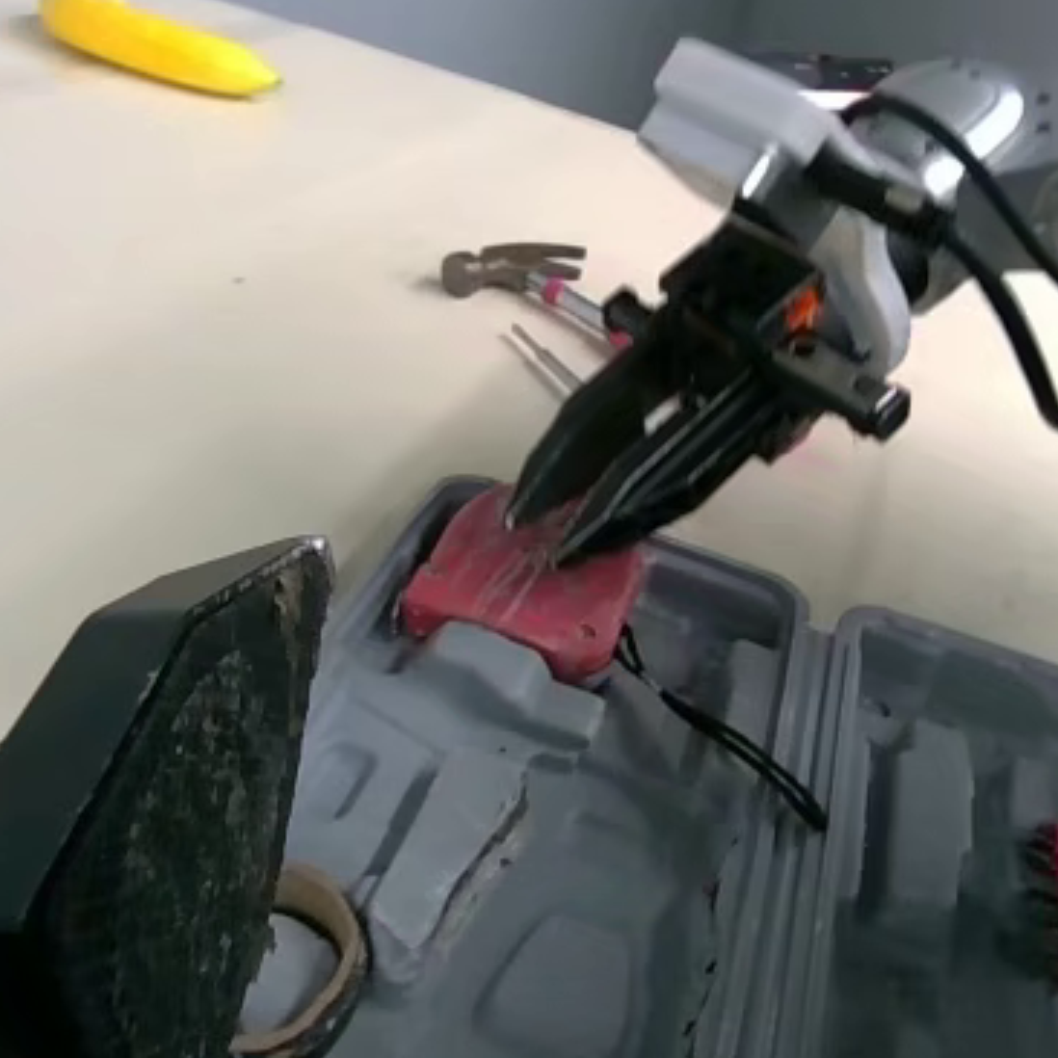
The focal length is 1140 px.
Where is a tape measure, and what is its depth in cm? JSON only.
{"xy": [510, 588], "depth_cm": 30.4}
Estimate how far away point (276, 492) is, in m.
0.348
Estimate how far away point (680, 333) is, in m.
0.298
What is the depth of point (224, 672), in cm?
7.7
